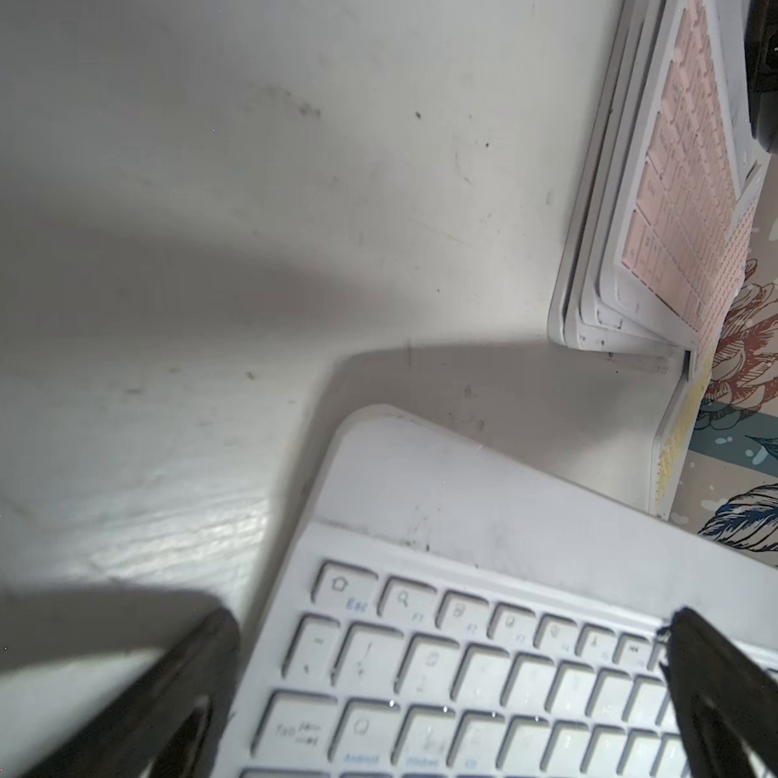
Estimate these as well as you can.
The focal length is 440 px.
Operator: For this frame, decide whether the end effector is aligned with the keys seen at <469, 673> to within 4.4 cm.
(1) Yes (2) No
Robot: (1) Yes
